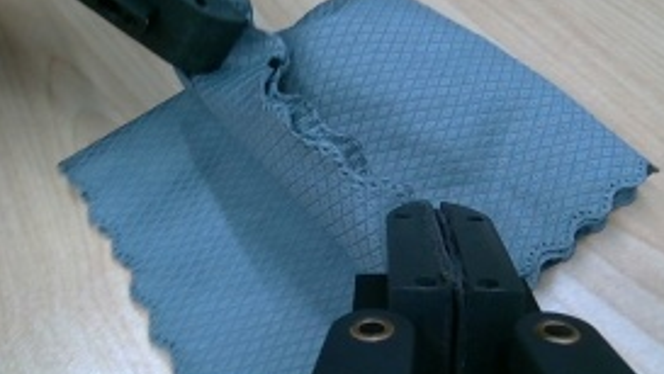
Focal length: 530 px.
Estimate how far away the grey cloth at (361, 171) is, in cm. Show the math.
Real size ≈ 12.5 cm
Edge pixels: (131, 293), (540, 78)
Apparent size = √((540 − 131)² + (293 − 78)²) = 462 px
Depth = focal length × real size / apparent size = 530 × 12.5 / 462 = 14.3 cm
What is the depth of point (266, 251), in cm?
13.6
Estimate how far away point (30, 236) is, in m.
0.148
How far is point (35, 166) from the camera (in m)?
0.160
